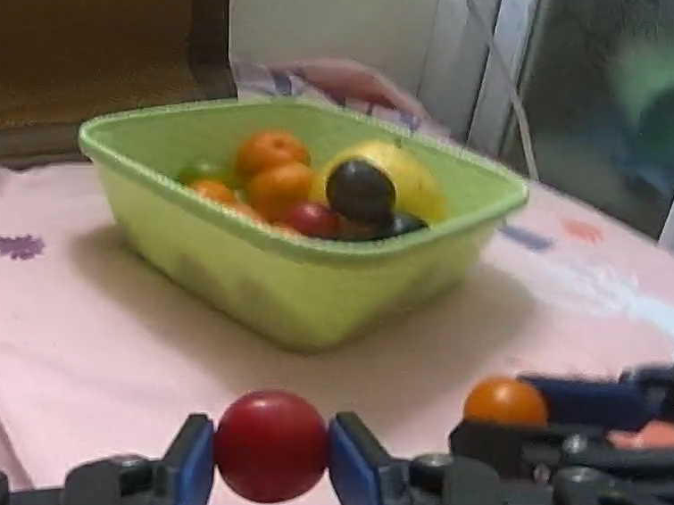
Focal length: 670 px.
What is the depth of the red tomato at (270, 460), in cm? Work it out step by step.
Actual size: about 2.5 cm
Edges: (270, 390), (270, 504)
Apparent size = 504 - 390 = 114 px
Depth = focal length * actual size / apparent size = 670 * 2.5 / 114 = 14.7 cm
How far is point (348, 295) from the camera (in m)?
0.232
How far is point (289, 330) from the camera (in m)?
0.245
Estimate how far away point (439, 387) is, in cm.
24.7
